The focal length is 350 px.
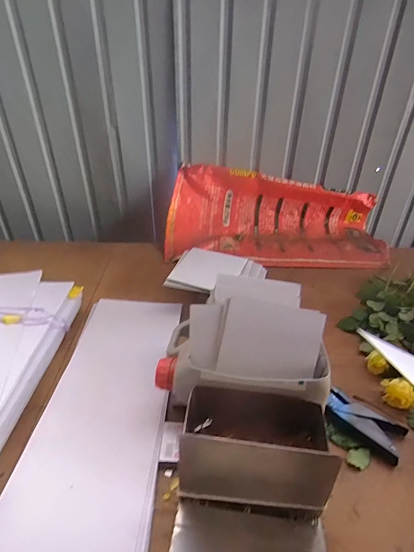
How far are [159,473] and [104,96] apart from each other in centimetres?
103.4

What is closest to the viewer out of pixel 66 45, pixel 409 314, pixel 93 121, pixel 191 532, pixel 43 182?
pixel 191 532

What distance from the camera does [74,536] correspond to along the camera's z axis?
48.2cm

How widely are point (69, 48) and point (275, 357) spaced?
1.035m

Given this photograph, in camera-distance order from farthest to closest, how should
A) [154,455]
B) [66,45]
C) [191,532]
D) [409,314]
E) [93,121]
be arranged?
[93,121] > [66,45] > [409,314] > [154,455] > [191,532]

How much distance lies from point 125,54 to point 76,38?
13.8 centimetres

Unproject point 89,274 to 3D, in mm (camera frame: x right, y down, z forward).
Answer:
(-331, -3, 994)

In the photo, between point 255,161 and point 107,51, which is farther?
point 255,161

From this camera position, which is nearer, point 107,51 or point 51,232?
point 107,51

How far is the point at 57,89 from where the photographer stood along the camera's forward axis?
107.7cm

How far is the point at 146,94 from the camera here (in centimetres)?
107.8

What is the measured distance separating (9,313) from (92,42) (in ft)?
2.586

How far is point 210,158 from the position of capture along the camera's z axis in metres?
1.201

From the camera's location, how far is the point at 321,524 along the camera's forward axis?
493 mm

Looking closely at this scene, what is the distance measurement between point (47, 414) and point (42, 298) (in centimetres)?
25.0

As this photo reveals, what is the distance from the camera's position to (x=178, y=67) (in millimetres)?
1041

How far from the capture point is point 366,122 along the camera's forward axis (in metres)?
1.186

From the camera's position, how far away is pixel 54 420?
2.299 feet

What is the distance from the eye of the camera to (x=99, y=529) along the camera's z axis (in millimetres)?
488

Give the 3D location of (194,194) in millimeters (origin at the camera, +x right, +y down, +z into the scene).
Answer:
(-45, -283, 1218)

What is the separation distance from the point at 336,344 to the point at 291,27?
3.018ft

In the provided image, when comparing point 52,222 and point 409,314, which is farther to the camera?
point 52,222

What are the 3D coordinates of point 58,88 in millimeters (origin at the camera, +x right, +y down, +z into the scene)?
(-454, -575, 1074)
